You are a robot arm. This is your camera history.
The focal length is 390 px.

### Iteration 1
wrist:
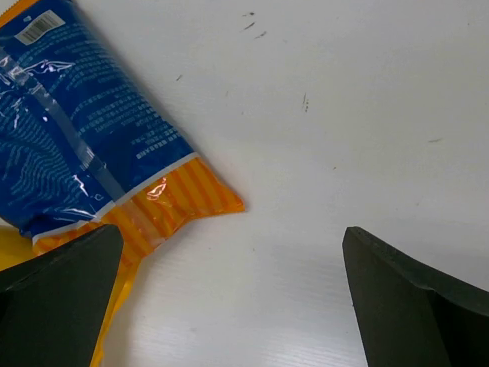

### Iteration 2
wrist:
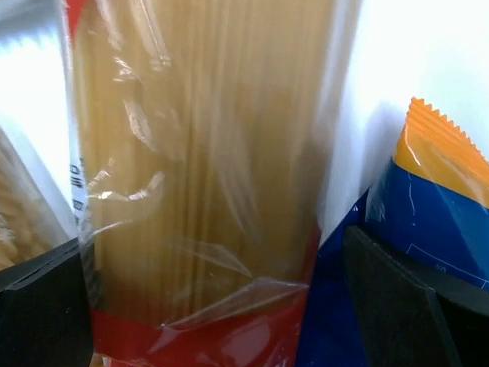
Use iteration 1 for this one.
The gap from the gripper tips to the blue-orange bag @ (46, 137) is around 0.224 metres.
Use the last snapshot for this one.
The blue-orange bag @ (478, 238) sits 0.082 metres from the gripper's fingertips.
